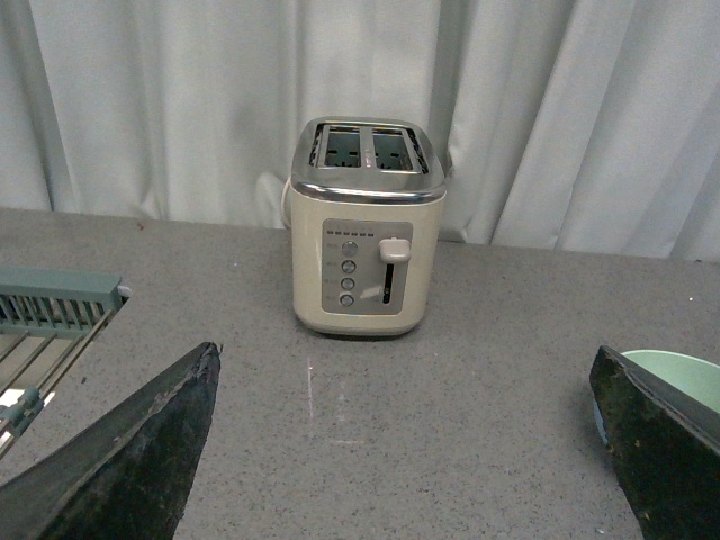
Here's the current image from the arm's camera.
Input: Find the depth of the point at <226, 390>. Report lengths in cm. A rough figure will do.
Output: 43
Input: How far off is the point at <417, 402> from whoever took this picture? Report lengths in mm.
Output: 428
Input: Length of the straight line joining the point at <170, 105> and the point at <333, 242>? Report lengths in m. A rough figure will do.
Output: 0.37
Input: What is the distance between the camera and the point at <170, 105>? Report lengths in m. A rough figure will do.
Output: 0.61
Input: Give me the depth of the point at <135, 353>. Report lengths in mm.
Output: 464
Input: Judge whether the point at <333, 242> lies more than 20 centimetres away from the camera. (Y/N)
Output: Y
